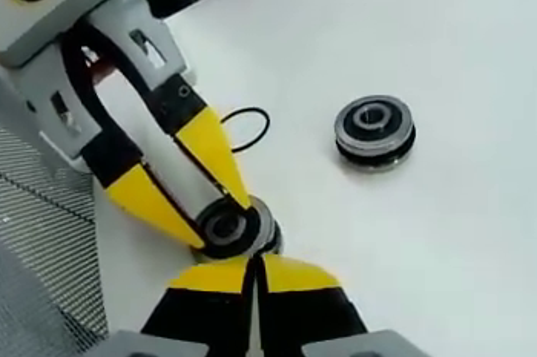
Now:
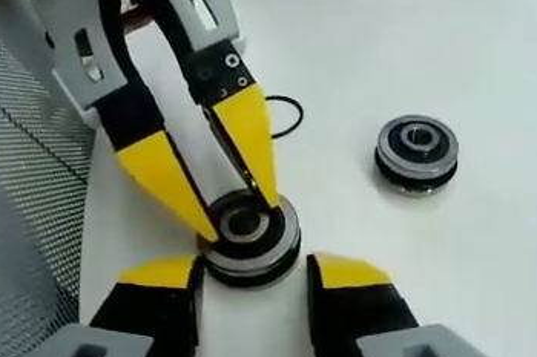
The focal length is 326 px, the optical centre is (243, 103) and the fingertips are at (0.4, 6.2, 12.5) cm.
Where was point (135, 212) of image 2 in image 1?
[141, 236]
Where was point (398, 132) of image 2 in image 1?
[351, 117]
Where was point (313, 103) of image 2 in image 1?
[273, 106]
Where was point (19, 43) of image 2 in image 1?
[5, 112]
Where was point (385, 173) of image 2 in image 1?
[347, 156]
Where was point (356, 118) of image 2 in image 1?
[314, 110]
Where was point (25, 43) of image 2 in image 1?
[11, 111]
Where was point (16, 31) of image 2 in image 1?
[0, 102]
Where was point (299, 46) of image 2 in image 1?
[256, 56]
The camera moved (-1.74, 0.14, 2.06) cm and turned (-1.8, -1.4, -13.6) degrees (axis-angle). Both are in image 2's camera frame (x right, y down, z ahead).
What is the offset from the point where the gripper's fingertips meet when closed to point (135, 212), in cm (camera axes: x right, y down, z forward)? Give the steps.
In image 1: (141, 236)
Lens distortion: too large to triangulate
Depth by eye ≈ 15.8 cm
Right of the camera ≈ -5.7 cm
Down from the camera ≈ 5.7 cm
From the fingertips = (right, down, depth) - fingertips = (-5.7, 5.7, 15.8) - (0.4, 6.2, 12.5) = (-6.1, -0.5, 3.3) cm
Between the fingers? no
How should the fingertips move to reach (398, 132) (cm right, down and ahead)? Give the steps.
In image 1: (351, 117)
Lens distortion: too large to triangulate
Depth by eye ≈ 14.5 cm
Right of the camera ≈ 7.5 cm
Down from the camera ≈ 1.4 cm
From the fingertips = (right, down, depth) - fingertips = (7.5, 1.4, 14.5) - (0.4, 6.2, 12.5) = (7.1, -4.8, 2.0) cm
Between the fingers? no
